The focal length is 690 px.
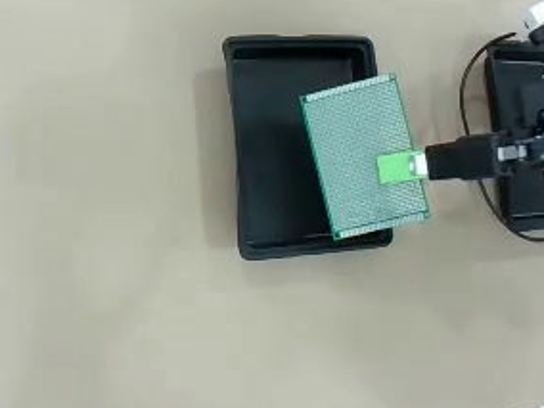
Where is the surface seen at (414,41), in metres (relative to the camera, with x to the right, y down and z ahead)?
(0.139, -0.160, 0.651)

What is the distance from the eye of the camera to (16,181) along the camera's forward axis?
21.72 inches

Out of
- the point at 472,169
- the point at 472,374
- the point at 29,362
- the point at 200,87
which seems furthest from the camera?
the point at 472,374

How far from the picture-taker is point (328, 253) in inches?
24.33

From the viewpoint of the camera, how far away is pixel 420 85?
0.650 metres

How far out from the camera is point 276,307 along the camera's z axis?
1.979 ft

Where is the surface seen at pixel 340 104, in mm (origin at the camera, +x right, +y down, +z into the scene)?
(55, -80, 549)

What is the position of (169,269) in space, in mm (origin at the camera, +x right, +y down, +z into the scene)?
(-87, 55, 581)

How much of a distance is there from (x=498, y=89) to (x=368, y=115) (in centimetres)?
20.5

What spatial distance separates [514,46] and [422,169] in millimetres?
227

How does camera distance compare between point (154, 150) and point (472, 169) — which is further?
point (154, 150)

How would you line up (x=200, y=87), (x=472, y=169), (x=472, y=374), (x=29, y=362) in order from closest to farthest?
(x=472, y=169)
(x=29, y=362)
(x=200, y=87)
(x=472, y=374)

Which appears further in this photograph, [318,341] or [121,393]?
[318,341]

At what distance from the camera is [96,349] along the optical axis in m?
0.562

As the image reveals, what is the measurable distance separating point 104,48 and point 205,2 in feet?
0.329

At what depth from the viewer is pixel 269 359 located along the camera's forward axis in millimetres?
599

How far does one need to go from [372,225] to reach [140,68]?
0.785ft

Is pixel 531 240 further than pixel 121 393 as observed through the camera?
Yes

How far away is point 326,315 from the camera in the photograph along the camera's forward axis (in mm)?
614

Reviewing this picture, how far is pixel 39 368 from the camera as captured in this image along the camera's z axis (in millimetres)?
548

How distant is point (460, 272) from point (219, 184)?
0.250 m

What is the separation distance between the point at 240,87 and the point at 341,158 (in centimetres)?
11.8

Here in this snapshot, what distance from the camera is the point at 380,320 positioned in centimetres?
62.7
